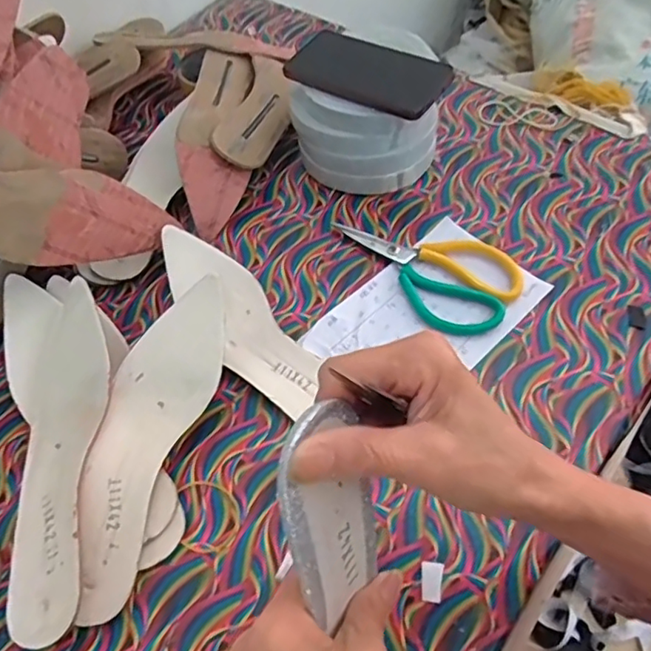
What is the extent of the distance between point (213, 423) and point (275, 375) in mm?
66

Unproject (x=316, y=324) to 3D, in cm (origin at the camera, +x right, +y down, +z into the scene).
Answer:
(-0.8, -0.1, 52.5)

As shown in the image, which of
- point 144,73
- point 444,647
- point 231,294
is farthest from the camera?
point 144,73

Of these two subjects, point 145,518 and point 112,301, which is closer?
point 145,518

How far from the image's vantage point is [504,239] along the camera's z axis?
580mm

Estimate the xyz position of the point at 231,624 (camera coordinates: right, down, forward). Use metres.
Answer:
(-0.065, 0.206, 0.400)

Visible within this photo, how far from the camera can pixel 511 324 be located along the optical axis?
1.702 ft

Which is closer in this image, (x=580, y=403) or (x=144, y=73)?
(x=580, y=403)

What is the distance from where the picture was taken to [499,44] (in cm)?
137.6

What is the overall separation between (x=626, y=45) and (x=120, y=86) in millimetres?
874

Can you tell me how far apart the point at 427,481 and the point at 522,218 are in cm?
41.9

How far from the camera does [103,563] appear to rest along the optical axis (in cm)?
41.3

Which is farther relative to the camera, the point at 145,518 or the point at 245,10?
the point at 245,10

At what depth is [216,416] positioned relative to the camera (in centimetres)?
49.3

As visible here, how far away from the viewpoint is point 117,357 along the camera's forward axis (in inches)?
20.50

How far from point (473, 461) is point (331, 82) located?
1.464ft

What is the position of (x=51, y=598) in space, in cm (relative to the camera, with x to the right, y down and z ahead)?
(-18.5, 18.4, 39.0)

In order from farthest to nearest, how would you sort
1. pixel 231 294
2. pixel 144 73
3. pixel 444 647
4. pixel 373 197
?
pixel 144 73, pixel 373 197, pixel 231 294, pixel 444 647

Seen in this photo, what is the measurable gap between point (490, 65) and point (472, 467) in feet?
4.46

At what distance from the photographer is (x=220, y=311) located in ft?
1.60

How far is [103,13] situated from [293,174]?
0.36m

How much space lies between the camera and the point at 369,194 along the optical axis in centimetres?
63.2

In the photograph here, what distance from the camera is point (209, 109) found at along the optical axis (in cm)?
64.7
